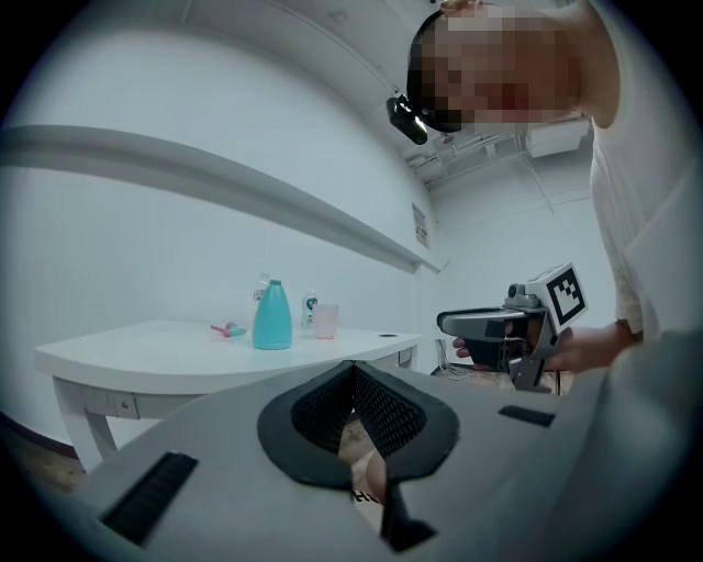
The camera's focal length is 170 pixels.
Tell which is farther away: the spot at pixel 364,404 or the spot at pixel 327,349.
spot at pixel 327,349

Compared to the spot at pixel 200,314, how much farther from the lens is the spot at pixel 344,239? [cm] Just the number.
68.0

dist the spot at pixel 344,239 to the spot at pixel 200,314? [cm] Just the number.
101.5

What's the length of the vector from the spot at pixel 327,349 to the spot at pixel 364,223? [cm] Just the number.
104.2

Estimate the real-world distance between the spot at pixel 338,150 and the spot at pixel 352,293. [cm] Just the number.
113.9

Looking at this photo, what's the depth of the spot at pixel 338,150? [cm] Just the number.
111.1

